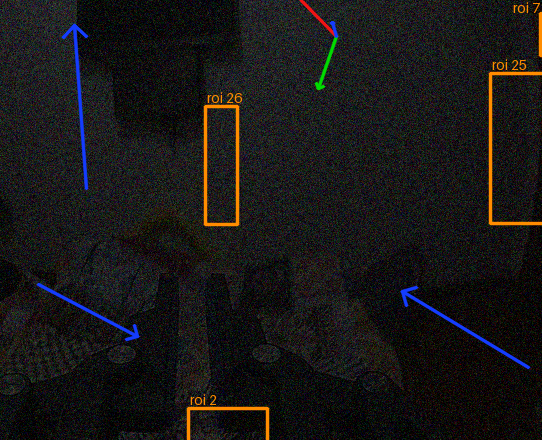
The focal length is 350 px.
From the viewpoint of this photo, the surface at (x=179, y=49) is 136 centimetres away.
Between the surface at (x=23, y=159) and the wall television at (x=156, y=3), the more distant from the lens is the surface at (x=23, y=159).
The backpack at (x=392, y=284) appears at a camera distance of 152 centimetres.
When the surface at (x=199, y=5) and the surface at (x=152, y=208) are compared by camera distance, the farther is the surface at (x=152, y=208).
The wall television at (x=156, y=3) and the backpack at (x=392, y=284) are 162 centimetres apart.
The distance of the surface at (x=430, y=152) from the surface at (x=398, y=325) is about 84 centimetres.
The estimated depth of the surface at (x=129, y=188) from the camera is 158 centimetres.
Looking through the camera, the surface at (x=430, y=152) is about 165 centimetres away.
